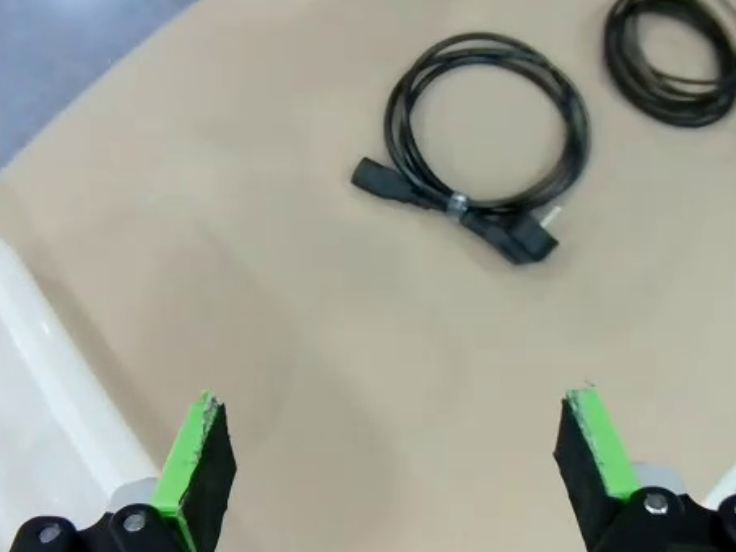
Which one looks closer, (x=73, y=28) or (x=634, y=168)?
(x=634, y=168)

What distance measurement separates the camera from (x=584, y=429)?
0.123 m

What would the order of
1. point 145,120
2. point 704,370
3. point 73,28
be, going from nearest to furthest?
point 704,370
point 145,120
point 73,28

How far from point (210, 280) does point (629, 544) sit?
1.260ft

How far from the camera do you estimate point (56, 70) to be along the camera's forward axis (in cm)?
149.6

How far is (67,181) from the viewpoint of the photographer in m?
0.456

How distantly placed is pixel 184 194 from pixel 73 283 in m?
0.118

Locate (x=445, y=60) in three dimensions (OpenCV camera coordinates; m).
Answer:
(0.062, -0.175, 0.454)

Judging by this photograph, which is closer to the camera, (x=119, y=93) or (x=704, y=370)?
(x=704, y=370)

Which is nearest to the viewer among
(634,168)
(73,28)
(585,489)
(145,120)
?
(585,489)

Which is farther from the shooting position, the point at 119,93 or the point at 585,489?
the point at 119,93

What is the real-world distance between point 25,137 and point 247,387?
1460 millimetres

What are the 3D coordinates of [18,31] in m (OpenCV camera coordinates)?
(-1.121, -0.762, 1.533)

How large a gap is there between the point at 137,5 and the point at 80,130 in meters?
1.317

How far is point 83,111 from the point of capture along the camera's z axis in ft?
1.535

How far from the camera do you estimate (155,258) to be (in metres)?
0.438

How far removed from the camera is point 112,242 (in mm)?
443

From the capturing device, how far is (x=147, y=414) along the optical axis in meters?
0.416

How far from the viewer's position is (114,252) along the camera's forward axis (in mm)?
441

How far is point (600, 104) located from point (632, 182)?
71 millimetres

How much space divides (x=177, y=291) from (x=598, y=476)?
37.6 centimetres

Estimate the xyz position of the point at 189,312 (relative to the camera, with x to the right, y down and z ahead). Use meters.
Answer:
(-0.134, 0.028, 0.429)

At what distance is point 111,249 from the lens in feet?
1.450
